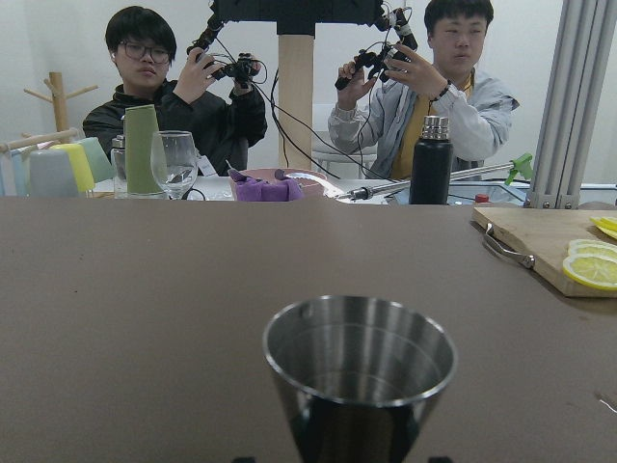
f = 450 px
Under 1000 mm from the camera, the spot at pixel <577, 118>? (yes/no)

Yes.

Under 70 mm from the camera, the jigger at <358, 370>? (yes/no)

No.

Under 440 mm from the camera, the spot at pixel <162, 137>? (yes/no)

No.

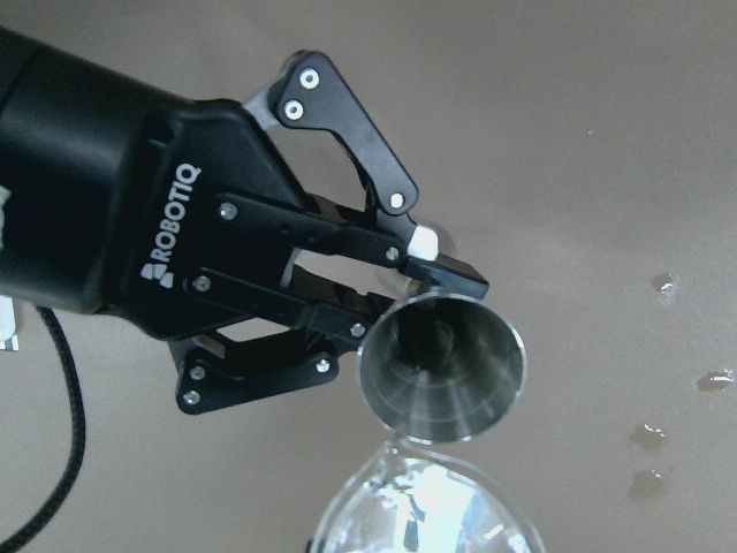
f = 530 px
Under 80 mm from the camera, the jigger at <442, 366>? (yes/no)

No.

Under 100 mm from the camera, the spot at pixel <451, 384>? (yes/no)

No.

Under 100 mm from the camera, the spot at pixel <532, 70>? (yes/no)

No.

